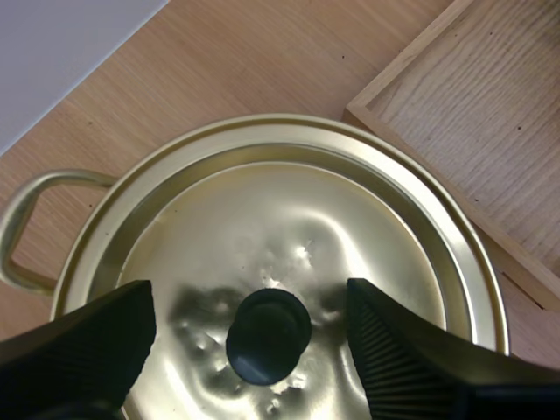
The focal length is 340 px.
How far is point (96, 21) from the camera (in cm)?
23.3
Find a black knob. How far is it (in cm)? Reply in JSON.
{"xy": [269, 336], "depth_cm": 10.1}
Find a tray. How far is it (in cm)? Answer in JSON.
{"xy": [490, 114], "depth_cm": 20.1}
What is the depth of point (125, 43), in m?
0.23
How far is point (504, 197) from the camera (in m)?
0.19
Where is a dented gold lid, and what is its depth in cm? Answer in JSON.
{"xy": [262, 220], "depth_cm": 13.6}
